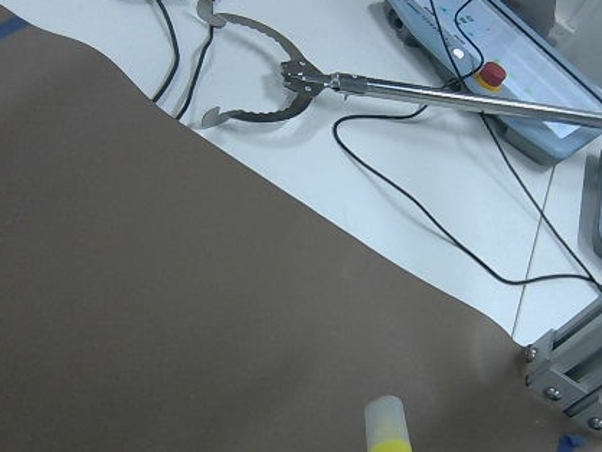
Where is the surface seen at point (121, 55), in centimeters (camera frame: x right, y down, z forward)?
(-15.4, -14.7, 60.0)

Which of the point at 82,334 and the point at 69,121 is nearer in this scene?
the point at 82,334

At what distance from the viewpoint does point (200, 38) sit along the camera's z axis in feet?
2.16

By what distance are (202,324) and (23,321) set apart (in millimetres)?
78

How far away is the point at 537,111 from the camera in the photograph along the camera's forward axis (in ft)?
2.41

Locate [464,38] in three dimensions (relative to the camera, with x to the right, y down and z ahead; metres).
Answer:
(0.202, -0.233, 0.822)

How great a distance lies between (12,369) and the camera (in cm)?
28.3

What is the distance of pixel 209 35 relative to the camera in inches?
26.34

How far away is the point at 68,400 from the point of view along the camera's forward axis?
283 millimetres

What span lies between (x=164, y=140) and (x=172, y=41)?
10.67 inches

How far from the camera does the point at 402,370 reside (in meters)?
0.36

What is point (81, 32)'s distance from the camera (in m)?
0.60

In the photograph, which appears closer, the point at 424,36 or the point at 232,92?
the point at 232,92

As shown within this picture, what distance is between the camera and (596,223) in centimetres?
71.8

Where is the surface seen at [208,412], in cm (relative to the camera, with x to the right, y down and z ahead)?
(-4.1, 8.4, 30.2)

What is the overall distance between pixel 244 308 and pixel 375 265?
0.09 meters

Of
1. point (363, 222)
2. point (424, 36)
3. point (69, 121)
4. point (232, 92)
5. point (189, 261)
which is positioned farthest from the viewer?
point (424, 36)

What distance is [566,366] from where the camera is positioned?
1.188 feet

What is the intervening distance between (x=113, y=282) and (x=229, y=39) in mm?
411

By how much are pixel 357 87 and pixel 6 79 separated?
0.36m

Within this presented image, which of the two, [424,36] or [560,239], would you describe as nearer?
[560,239]

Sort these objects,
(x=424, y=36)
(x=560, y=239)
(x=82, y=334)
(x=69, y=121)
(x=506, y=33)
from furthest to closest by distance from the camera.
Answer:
(x=506, y=33) → (x=424, y=36) → (x=560, y=239) → (x=69, y=121) → (x=82, y=334)
